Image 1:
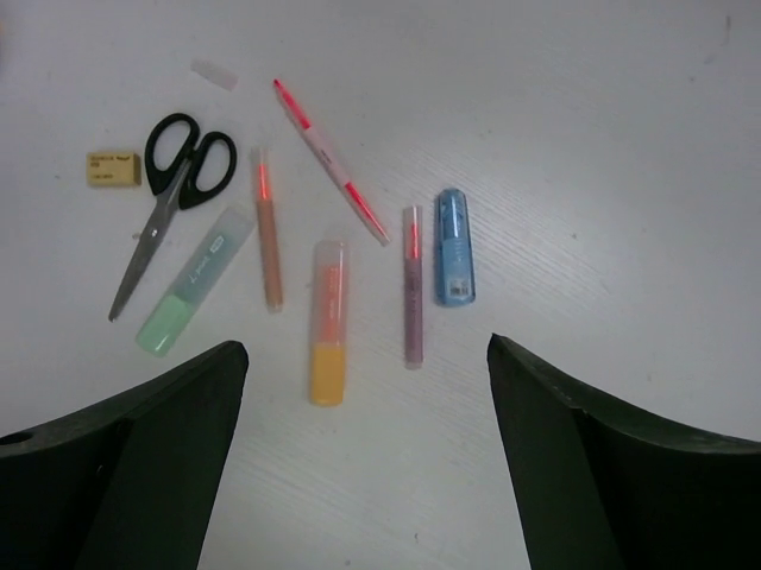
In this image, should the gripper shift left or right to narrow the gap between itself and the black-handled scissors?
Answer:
left
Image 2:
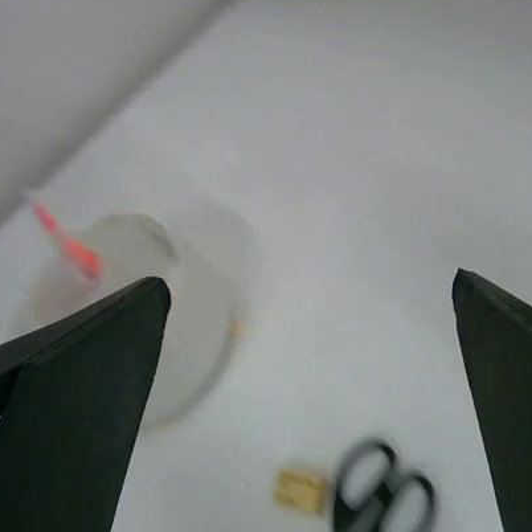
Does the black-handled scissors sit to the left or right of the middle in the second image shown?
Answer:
right
